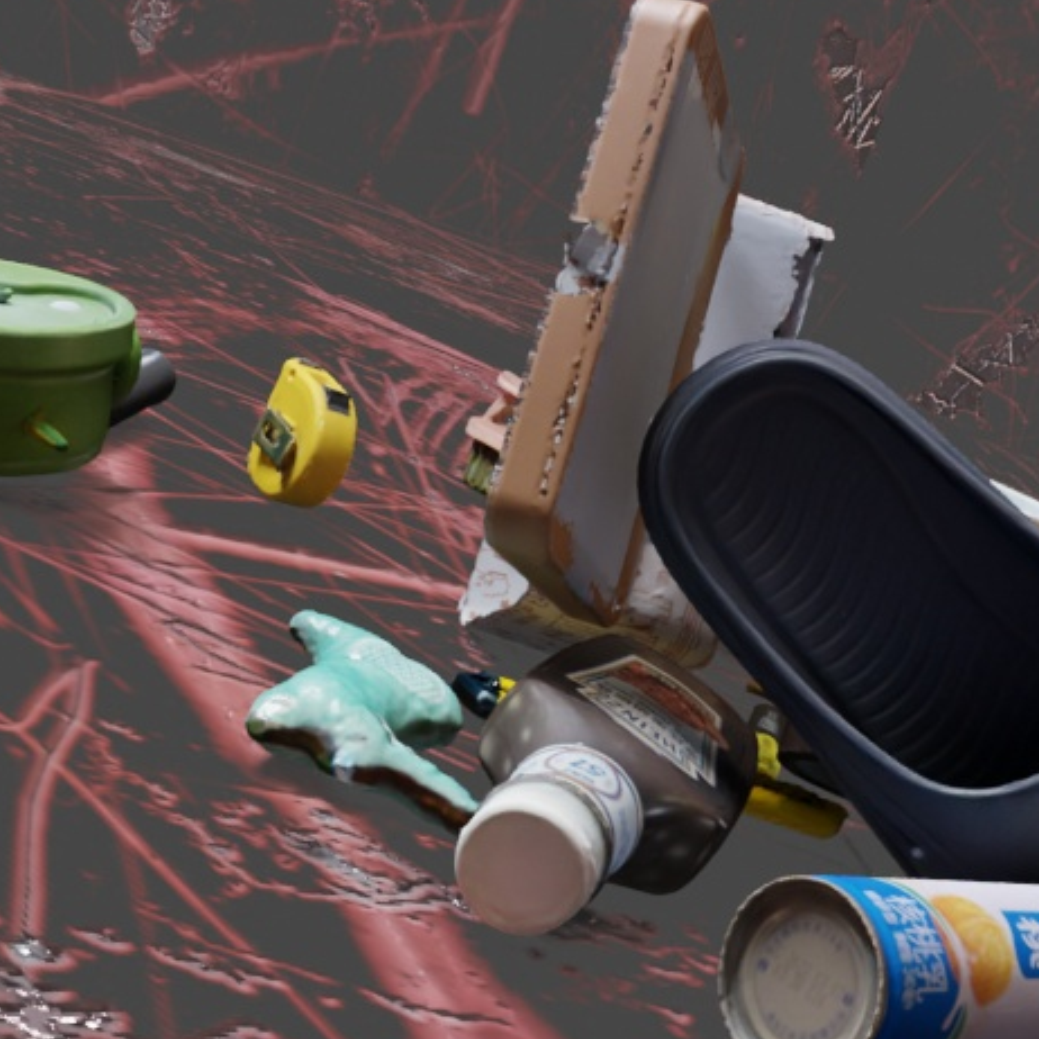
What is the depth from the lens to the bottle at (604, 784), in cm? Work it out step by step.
Edges: (480, 761), (757, 761)
Real span parallel to the image plane ≈ 8.2 cm
Apparent span = 757 − 480 = 277 px
Focal length ≈ 2060 px
Distance from the camera = focal length × real span ÷ apparent span = 2060 × 8.2 ÷ 277 = 61.0 cm
